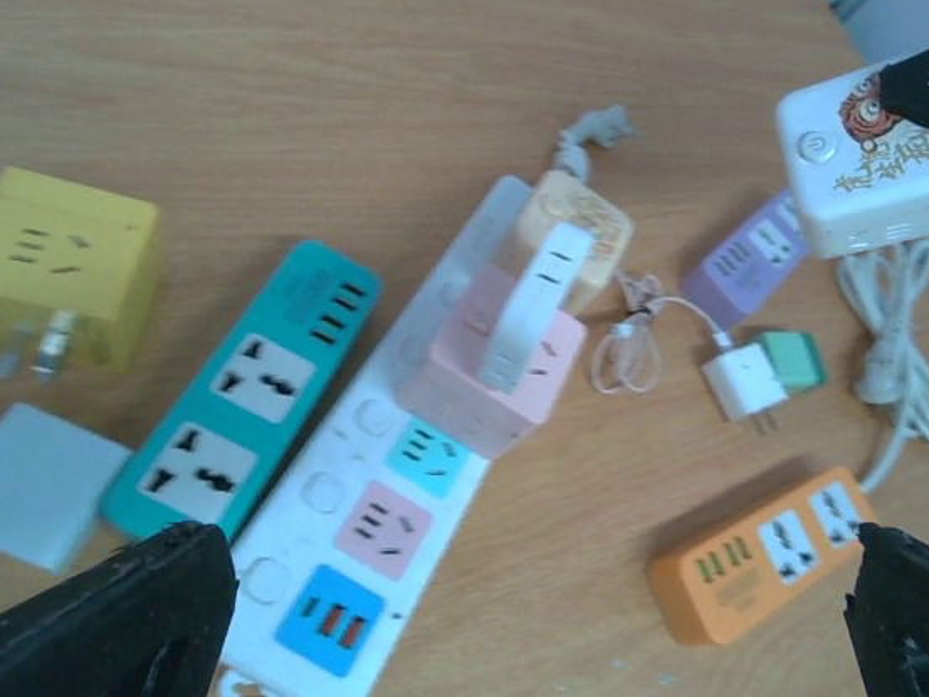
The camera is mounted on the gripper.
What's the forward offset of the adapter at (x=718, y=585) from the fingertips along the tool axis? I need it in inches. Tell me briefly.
Approximately 7.2 inches.

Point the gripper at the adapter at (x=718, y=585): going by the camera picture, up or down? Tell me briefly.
Down from the camera's view.

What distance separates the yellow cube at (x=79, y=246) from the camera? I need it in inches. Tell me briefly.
10.3 inches or so.

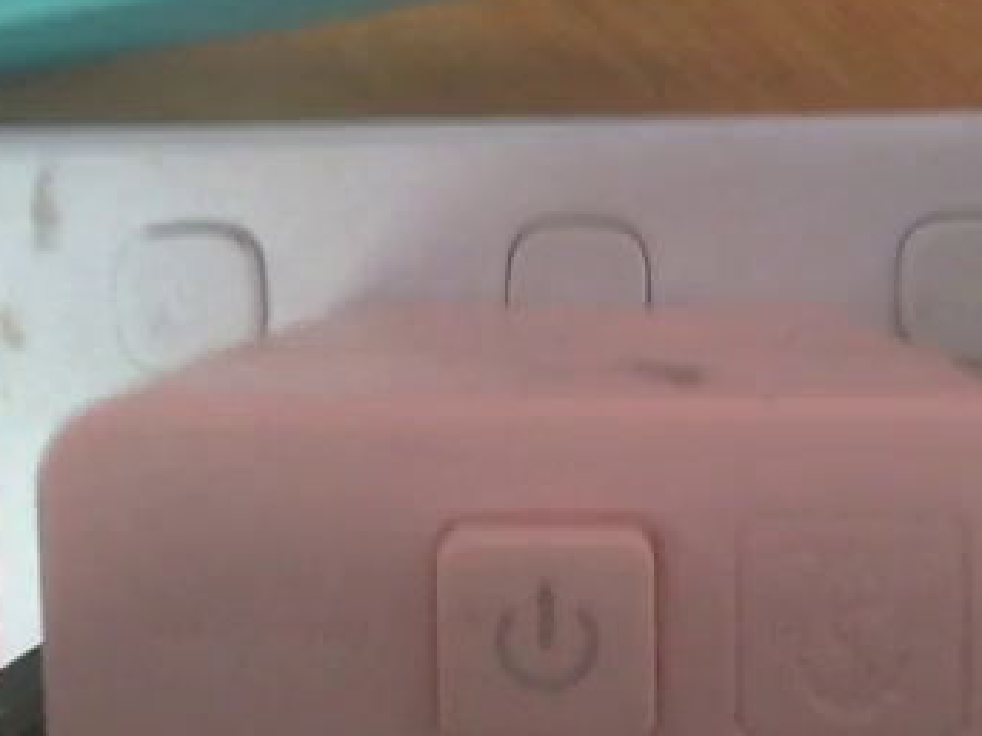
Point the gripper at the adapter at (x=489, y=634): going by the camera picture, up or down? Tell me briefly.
Up from the camera's view.

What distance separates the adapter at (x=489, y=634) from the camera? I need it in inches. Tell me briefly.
2.4 inches or so.

